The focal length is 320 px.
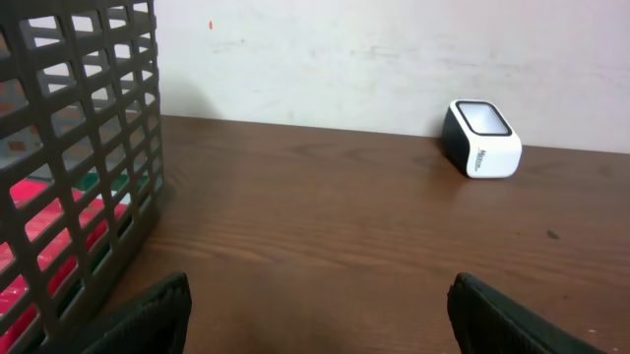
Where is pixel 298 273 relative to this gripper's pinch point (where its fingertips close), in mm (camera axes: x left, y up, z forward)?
(17, -59, 211)

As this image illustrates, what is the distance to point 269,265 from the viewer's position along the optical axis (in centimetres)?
31.1

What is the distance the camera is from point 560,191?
478 mm

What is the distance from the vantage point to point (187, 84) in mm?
589

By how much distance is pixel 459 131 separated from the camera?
0.50 m

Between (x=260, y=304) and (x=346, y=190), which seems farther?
(x=346, y=190)

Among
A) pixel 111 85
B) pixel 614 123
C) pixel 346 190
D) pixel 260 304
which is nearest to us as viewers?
pixel 111 85

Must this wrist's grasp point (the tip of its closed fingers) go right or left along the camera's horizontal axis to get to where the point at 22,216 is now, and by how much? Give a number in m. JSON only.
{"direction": "left", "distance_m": 0.149}

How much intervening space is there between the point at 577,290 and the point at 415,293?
168 millimetres

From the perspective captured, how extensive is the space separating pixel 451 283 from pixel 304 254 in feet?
0.48

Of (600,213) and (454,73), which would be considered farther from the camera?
(454,73)

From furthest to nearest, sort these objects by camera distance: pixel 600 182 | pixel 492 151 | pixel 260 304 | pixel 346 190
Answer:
pixel 600 182 → pixel 492 151 → pixel 346 190 → pixel 260 304

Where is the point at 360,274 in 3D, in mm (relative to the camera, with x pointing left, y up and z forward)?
(-42, -95, 310)

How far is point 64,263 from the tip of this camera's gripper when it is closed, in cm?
19.1

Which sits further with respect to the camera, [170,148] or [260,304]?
[170,148]

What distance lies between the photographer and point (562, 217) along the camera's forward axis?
420 mm

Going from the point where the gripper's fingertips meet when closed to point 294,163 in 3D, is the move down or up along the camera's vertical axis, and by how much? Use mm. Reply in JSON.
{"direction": "up", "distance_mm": 55}

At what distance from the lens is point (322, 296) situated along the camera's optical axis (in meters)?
0.29

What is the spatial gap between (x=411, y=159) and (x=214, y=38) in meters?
0.39

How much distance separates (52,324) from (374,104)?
53.4cm

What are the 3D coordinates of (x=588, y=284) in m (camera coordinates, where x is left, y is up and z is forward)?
(-0.275, -0.109, 0.321)

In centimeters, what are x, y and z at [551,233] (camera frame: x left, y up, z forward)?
(-28.8, -6.9, 38.9)

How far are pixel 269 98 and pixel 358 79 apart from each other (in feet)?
0.55

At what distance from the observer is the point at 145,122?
29.9 cm

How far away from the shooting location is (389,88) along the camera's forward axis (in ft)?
1.90

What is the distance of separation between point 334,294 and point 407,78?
0.42 m

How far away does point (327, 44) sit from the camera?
1.784ft
